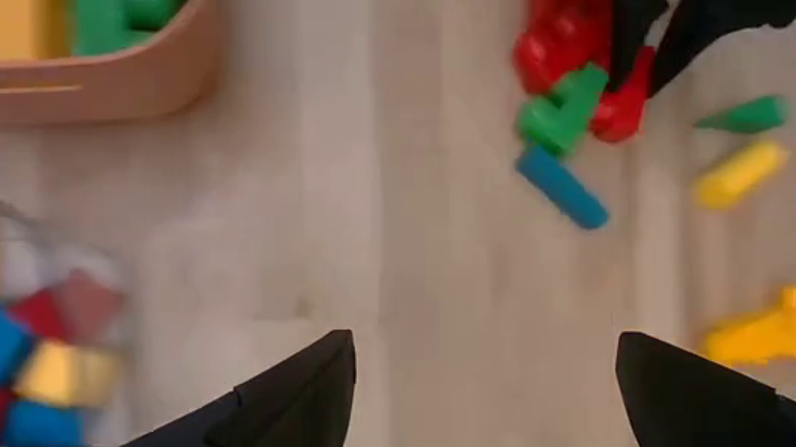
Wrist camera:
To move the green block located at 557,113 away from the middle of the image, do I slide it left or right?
right
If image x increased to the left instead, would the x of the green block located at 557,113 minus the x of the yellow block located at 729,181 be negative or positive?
positive
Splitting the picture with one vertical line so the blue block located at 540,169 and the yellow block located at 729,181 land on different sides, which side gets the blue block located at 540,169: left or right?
left
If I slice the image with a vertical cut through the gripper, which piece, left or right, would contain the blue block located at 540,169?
right
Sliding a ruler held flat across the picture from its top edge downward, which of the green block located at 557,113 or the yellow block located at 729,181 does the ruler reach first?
the green block
